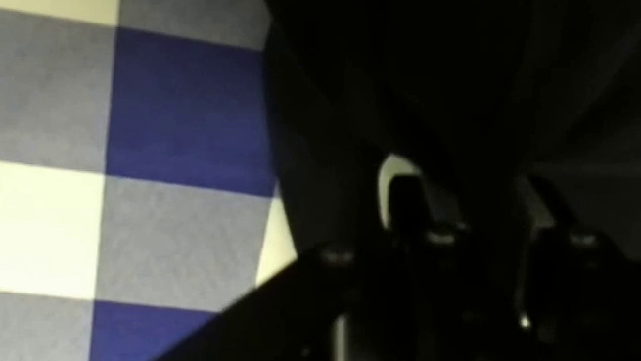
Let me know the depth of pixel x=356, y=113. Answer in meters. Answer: About 0.164 m
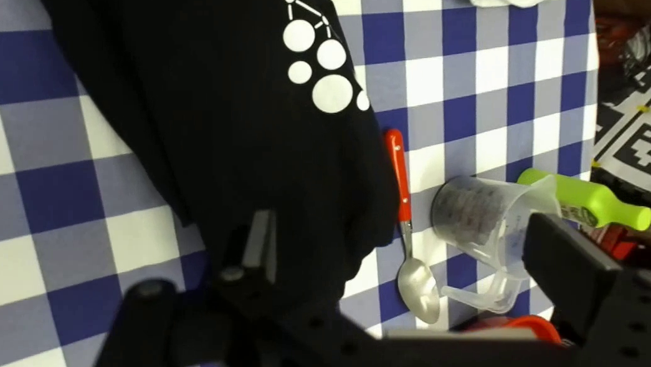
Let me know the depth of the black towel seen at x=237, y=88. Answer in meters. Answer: About 0.277 m
